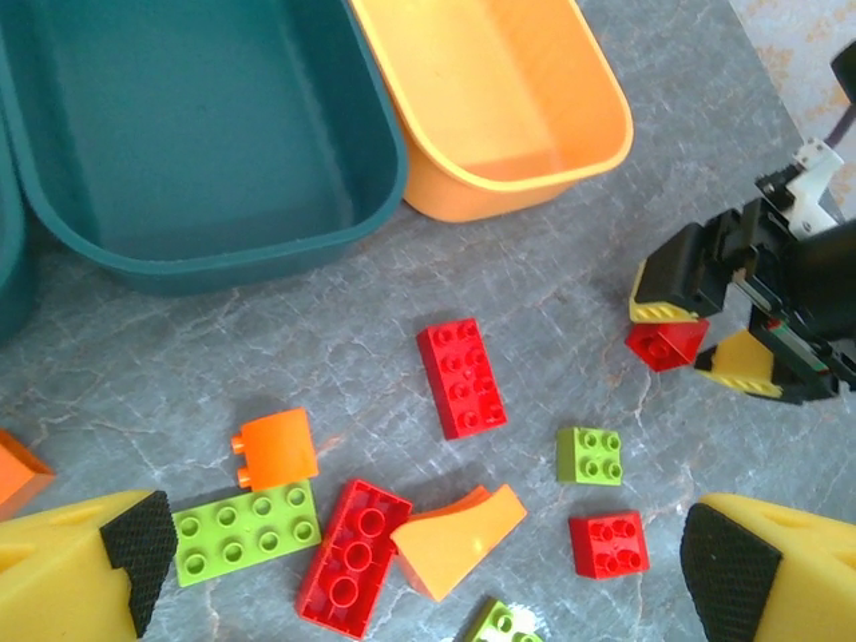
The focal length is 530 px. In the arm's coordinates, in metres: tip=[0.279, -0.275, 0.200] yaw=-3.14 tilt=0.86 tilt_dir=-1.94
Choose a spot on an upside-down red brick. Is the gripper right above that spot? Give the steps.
Upside-down red brick: at (352, 554)
Spot straight below the gripper: (288, 510)
Offset right in the picture ≈ 0.031 m
Offset up in the picture ≈ -0.019 m
Picture right, in the arm's axes = (cos(yaw), sin(yaw)) = (cos(-3.14), sin(-3.14)) = (-1.000, -0.002)
Picture up, in the arm's axes = (-sin(yaw), cos(yaw)) = (0.002, -1.000)
Move = offset right · picture right + offset up · picture up = 0.031 · (-1.000, -0.002) + (-0.019) · (0.002, -1.000) = (-0.031, 0.019) m
New position = tip + move = (0.279, -0.275) + (-0.031, 0.019) = (0.248, -0.256) m
Length of the move = √((-0.031)² + 0.019²) = 0.036 m
Lined up (within 0.02 m)? 0.036 ≥ 0.02, so no
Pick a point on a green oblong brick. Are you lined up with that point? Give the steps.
Green oblong brick: at (245, 535)
Spot straight below the gripper: (288, 510)
Offset right in the picture ≈ -0.018 m
Offset up in the picture ≈ -0.011 m
Picture right, in the arm's axes = (cos(yaw), sin(yaw)) = (cos(-3.14), sin(-3.14)) = (-1.000, -0.002)
Picture up, in the arm's axes = (-sin(yaw), cos(yaw)) = (0.002, -1.000)
Move = offset right · picture right + offset up · picture up = -0.018 · (-1.000, -0.002) + (-0.011) · (0.002, -1.000) = (0.018, 0.011) m
New position = tip + move = (0.279, -0.275) + (0.018, 0.011) = (0.297, -0.264) m
Length of the move = √(0.018² + 0.011²) = 0.021 m
Lined up (within 0.02 m)? 0.021 ≥ 0.02, so no
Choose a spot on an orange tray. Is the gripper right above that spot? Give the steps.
Orange tray: at (495, 94)
Spot straight below the gripper: (288, 510)
Offset right in the picture ≈ 0.127 m
Offset up in the picture ≈ 0.286 m
Picture right, in the arm's axes = (cos(yaw), sin(yaw)) = (cos(-3.14), sin(-3.14)) = (-1.000, -0.002)
Picture up, in the arm's axes = (-sin(yaw), cos(yaw)) = (0.002, -1.000)
Move = offset right · picture right + offset up · picture up = 0.127 · (-1.000, -0.002) + 0.286 · (0.002, -1.000) = (-0.126, -0.286) m
New position = tip + move = (0.279, -0.275) + (-0.126, -0.286) = (0.153, -0.561) m
Length of the move = √((-0.126)² + (-0.286)²) = 0.313 m
Lined up (within 0.02 m)? 0.313 ≥ 0.02, so no
